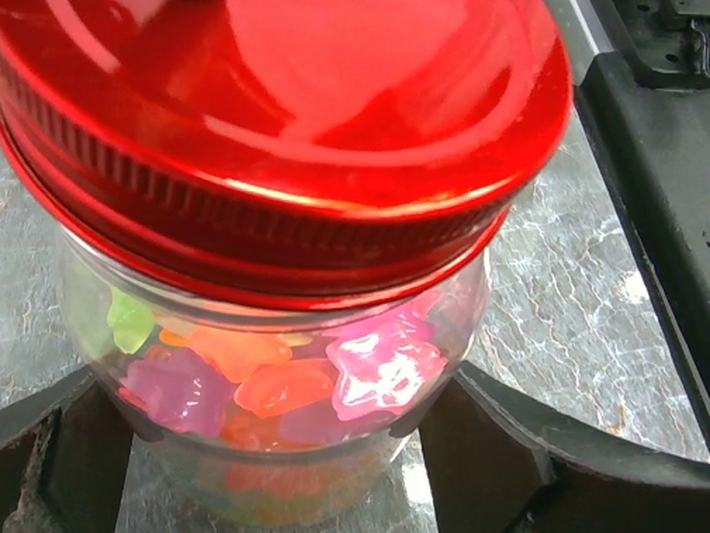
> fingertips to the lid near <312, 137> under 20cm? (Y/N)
Y
